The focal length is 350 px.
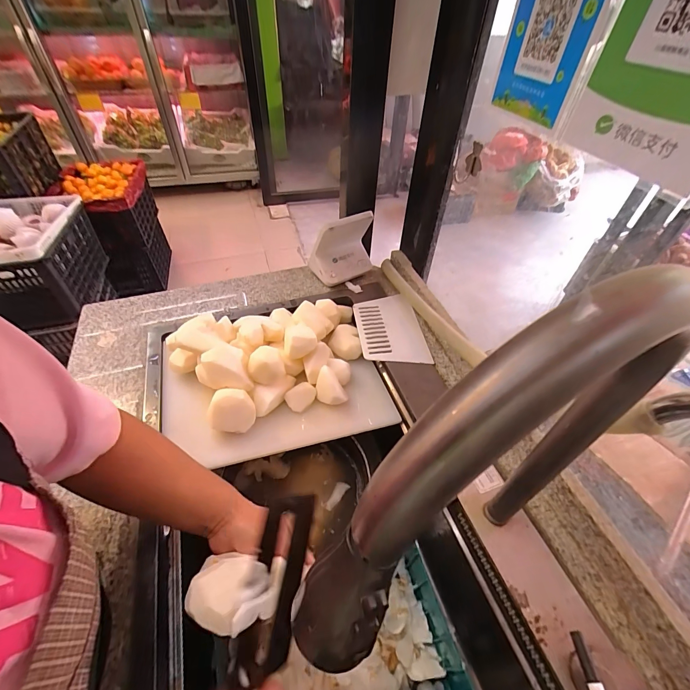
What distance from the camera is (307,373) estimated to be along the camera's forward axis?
604 mm

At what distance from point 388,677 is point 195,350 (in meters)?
0.541

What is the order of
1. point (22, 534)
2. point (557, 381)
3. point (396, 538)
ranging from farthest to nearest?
point (22, 534) → point (396, 538) → point (557, 381)

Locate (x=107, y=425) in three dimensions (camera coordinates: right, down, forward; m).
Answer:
(-0.237, 0.080, 0.346)

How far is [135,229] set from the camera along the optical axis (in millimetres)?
1858

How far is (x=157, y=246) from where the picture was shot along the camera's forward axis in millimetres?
2181

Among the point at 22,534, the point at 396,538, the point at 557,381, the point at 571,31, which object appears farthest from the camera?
the point at 571,31

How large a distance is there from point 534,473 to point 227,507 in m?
0.321

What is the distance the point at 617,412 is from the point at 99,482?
47.1 centimetres

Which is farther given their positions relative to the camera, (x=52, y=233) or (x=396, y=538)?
(x=52, y=233)

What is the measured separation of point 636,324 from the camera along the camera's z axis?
115 mm

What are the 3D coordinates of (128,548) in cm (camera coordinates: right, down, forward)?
(-26.0, 24.5, 41.6)

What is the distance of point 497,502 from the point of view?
40.0 cm

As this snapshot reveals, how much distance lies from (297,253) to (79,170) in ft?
4.428

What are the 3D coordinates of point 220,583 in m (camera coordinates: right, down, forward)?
(-0.110, 0.210, 0.305)

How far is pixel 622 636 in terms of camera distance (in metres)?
0.370

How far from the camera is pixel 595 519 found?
398 millimetres

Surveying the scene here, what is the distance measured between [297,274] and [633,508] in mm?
706

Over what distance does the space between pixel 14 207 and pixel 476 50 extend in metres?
1.955

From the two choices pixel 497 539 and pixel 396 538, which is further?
pixel 497 539

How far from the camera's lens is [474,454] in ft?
0.378

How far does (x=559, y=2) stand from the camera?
33.2cm
